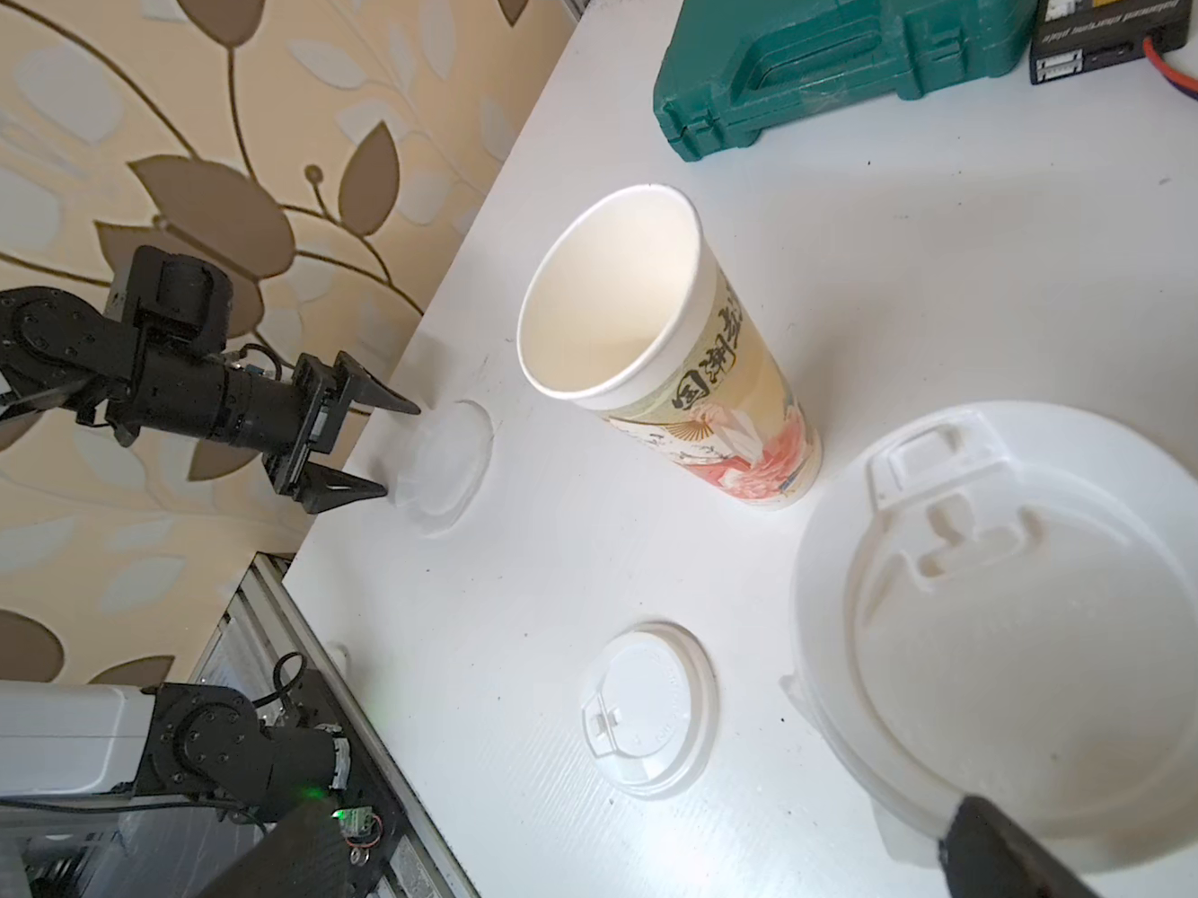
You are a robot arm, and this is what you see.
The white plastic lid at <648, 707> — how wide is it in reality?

0.081 m.

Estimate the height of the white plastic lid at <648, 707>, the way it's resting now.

0.016 m.

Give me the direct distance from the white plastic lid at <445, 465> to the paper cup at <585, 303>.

0.334 m.

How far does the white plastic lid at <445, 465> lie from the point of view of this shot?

0.549 m.

